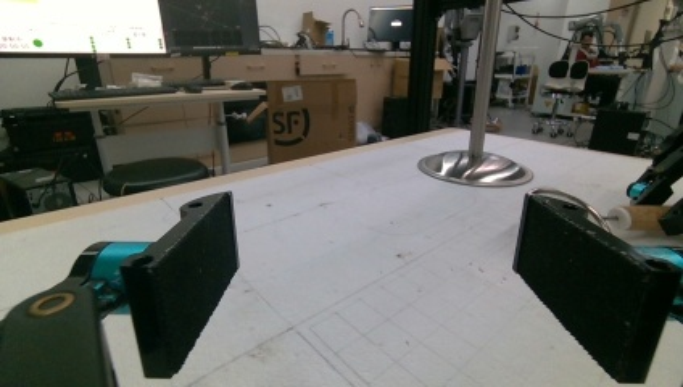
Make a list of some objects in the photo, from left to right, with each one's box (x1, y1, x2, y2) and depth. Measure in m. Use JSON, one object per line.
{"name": "white desk", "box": [0, 131, 649, 387], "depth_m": 0.252}
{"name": "computer monitor", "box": [0, 0, 166, 58], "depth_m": 1.324}
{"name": "black computer tower", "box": [0, 168, 77, 221], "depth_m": 1.276}
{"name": "black keyboard", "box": [48, 85, 177, 102], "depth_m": 1.347}
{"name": "white desk", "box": [55, 89, 266, 174], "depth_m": 1.579}
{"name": "black round stool", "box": [103, 158, 209, 197], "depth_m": 1.073}
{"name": "computer monitor", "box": [158, 0, 261, 56], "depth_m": 1.633}
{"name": "black keyboard", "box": [163, 79, 226, 89], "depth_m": 1.736}
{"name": "cardboard box", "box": [267, 79, 356, 163], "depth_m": 1.954}
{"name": "cardboard box", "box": [301, 11, 330, 45], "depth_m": 3.080}
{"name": "computer monitor", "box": [367, 5, 412, 50], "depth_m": 3.430}
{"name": "black computer tower", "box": [382, 97, 414, 139], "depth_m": 3.199}
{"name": "cardboard box", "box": [391, 58, 451, 98], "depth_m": 3.311}
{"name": "round metal stand base", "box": [419, 150, 533, 187], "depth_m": 0.446}
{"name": "office chair", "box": [532, 60, 590, 137], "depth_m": 3.545}
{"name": "black computer tower", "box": [588, 110, 646, 155], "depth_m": 2.638}

